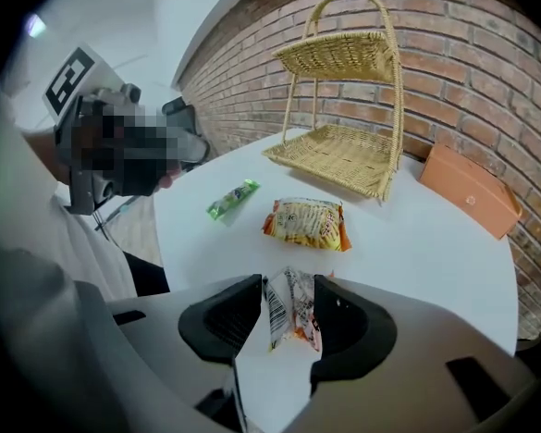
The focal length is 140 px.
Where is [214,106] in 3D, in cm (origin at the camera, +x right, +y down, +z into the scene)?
(-53.3, -97.3, 102.5)

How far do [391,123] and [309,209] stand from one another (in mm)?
416

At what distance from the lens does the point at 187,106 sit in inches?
54.60

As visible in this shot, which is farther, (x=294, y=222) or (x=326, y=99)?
(x=326, y=99)

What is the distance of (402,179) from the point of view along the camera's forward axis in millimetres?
223

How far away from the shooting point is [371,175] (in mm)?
211

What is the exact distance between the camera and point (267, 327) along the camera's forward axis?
0.119 meters

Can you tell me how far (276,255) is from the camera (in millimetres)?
171

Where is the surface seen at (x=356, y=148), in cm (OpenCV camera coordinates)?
(21.2, -16.9, 28.7)

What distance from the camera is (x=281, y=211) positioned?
15.2 centimetres

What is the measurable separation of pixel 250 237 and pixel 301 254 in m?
0.075

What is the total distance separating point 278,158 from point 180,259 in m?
0.223

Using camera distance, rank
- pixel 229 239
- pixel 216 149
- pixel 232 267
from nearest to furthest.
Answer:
1. pixel 232 267
2. pixel 229 239
3. pixel 216 149

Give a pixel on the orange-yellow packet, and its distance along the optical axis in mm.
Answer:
[305, 224], 152 mm

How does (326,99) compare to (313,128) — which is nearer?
(313,128)

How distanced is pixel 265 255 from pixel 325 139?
13.69 inches

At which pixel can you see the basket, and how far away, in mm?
(344, 112), 358 mm

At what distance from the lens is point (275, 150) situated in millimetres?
268

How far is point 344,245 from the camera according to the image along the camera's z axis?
0.132 meters

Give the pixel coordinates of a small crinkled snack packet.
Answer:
(291, 311)
